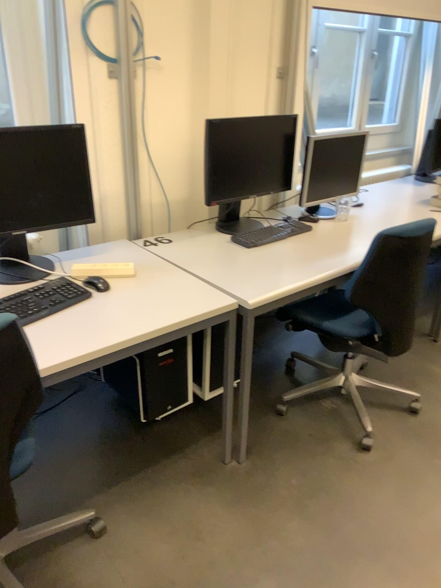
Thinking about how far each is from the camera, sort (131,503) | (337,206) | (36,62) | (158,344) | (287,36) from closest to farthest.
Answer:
1. (158,344)
2. (131,503)
3. (36,62)
4. (287,36)
5. (337,206)

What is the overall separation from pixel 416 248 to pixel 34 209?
1.40 metres

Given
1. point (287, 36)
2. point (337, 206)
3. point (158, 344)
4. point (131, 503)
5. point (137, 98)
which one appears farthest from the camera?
point (337, 206)

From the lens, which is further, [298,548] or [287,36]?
[287,36]

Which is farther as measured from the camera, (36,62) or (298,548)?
(36,62)

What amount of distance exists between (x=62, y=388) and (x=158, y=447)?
0.63 m

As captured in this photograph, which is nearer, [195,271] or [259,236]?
[195,271]

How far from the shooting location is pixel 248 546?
1630mm

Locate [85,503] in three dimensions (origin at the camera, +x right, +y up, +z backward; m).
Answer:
(-0.49, -0.78, -1.77)

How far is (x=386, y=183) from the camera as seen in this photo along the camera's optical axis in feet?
11.6

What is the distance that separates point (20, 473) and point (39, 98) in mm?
1780

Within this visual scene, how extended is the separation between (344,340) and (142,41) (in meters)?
1.54

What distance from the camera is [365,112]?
3953 millimetres

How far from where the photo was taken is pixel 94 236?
234 centimetres

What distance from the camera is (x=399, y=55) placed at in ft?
13.2

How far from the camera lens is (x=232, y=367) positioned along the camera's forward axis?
2037 millimetres

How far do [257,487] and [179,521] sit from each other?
326 mm

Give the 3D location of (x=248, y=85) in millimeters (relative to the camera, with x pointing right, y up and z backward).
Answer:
(145, 1029, -2469)

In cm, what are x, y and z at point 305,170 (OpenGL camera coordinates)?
(44, 60, -250)

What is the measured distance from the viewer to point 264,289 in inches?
69.7

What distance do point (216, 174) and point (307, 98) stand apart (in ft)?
3.23

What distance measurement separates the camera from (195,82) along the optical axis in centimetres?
228

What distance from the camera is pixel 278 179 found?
7.86 ft
